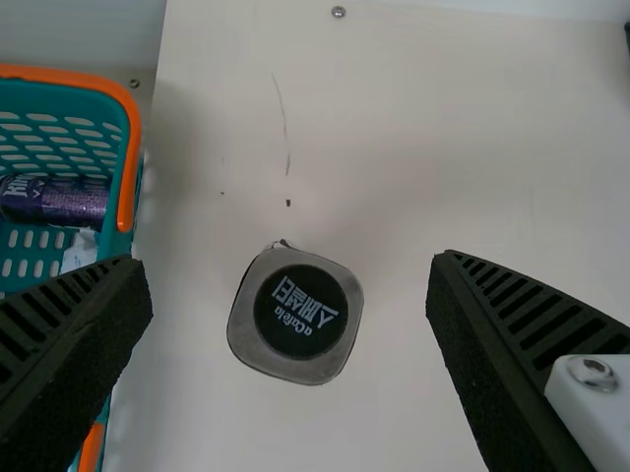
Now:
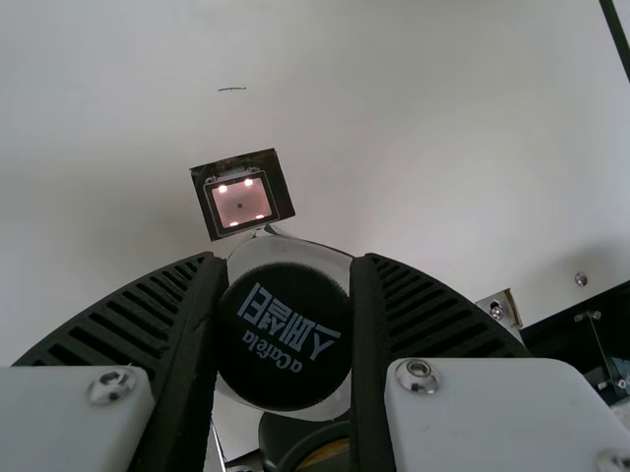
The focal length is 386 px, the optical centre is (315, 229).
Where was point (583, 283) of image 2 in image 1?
out of view
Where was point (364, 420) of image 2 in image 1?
on the gripper
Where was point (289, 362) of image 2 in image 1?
moved
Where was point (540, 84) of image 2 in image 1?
out of view
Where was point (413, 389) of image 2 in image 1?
on the gripper
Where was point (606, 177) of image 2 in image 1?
out of view
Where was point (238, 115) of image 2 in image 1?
hidden
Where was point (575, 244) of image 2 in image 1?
out of view
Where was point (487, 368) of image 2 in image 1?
on the gripper
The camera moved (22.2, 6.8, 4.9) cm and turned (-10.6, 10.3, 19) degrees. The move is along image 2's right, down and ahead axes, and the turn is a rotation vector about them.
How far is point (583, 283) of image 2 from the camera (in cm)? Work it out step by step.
Same point in image 1: out of view, so can't triangulate
Depth by eye ≈ 36.9 cm
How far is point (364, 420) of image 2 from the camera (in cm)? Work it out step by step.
Same point in image 1: it moves with the camera, so can't triangulate
Depth by eye ≈ 6.8 cm
